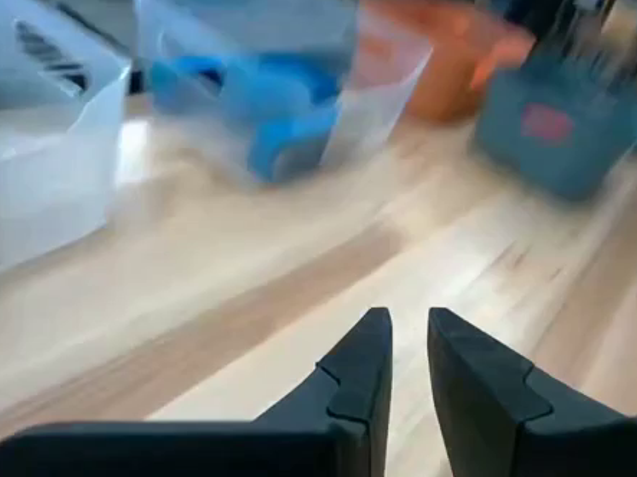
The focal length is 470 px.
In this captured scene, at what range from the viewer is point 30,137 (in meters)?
0.28

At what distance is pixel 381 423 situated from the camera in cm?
7.4

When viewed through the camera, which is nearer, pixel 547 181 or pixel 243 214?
pixel 243 214

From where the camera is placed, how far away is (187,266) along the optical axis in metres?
0.24

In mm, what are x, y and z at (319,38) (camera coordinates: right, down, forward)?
(2, -191, 448)

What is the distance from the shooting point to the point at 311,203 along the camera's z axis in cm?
30.2

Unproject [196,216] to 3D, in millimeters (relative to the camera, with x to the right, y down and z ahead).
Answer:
(-67, -12, 266)

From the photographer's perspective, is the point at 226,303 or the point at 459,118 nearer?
the point at 226,303

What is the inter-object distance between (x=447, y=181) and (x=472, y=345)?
1.018 feet

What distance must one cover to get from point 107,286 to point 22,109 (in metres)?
0.15

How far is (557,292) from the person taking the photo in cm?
29.6

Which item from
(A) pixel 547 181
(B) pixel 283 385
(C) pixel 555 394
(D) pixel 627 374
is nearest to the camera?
(C) pixel 555 394

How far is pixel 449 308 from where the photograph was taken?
25.9cm

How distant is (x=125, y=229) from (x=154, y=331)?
0.07 m

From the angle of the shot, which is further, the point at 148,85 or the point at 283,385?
the point at 148,85

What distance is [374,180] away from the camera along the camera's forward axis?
0.34 metres

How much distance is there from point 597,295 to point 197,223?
267 mm

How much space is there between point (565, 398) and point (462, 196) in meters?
0.32

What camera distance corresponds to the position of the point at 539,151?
0.40 m

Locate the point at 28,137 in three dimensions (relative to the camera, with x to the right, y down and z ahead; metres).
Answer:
(-0.164, -0.057, 0.281)

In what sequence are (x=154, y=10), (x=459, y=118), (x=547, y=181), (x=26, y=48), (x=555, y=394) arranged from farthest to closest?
1. (x=459, y=118)
2. (x=547, y=181)
3. (x=154, y=10)
4. (x=26, y=48)
5. (x=555, y=394)

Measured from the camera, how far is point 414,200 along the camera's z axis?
1.108 ft

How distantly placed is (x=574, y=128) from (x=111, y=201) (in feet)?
1.14
